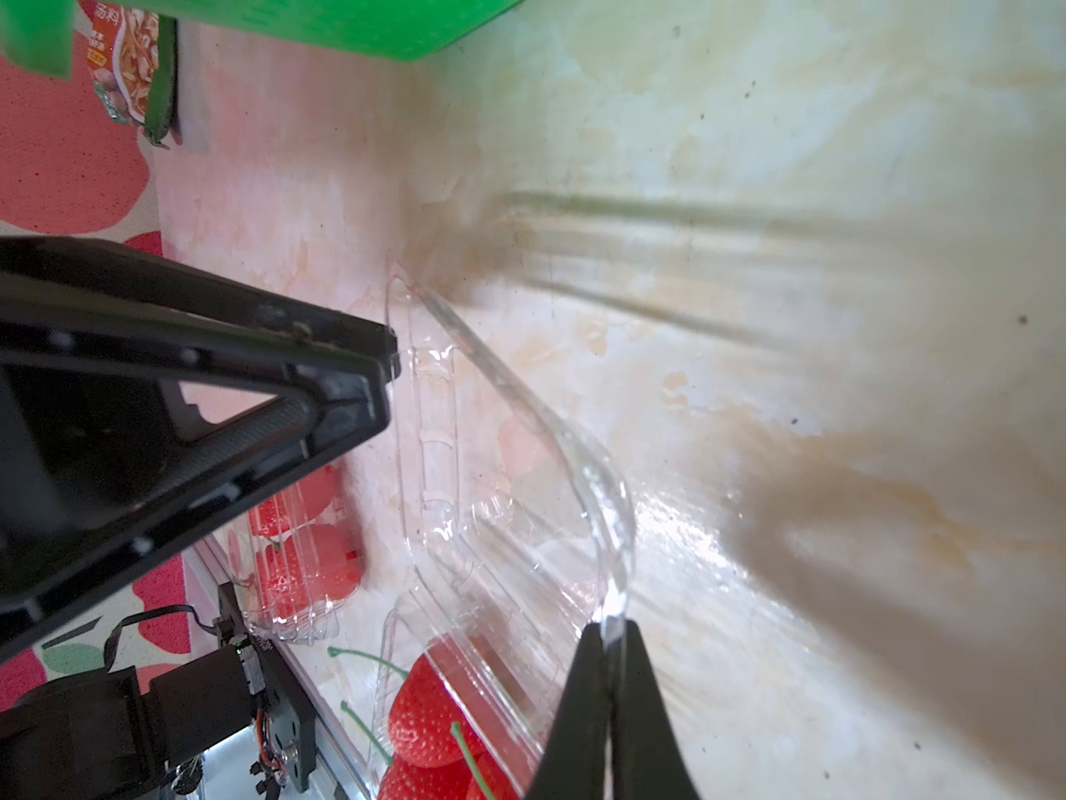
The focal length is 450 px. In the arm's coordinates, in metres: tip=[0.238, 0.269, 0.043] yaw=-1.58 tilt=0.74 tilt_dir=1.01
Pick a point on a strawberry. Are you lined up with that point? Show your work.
Strawberry: pixel (424, 710)
Where the gripper would land, going straight down: (680, 589)
Offset right in the image ~ -0.088 m
Offset up in the image ~ -0.062 m
Image right, in the arm's axes = (cos(yaw), sin(yaw)) = (cos(-1.58), sin(-1.58)) = (-0.009, -1.000)
Image up, in the arm's axes = (-sin(yaw), cos(yaw)) = (1.000, -0.009)
Move = offset right * image right + offset up * image up = -0.088 * (-0.009, -1.000) + (-0.062) * (1.000, -0.009) = (-0.061, 0.089) m
New position = tip + move = (0.238, 0.269) + (-0.061, 0.089) = (0.177, 0.358) m
Distance to move = sqrt((-0.061)**2 + 0.089**2) = 0.108 m
Lined up (within 0.02 m)? 0.108 >= 0.02, so no
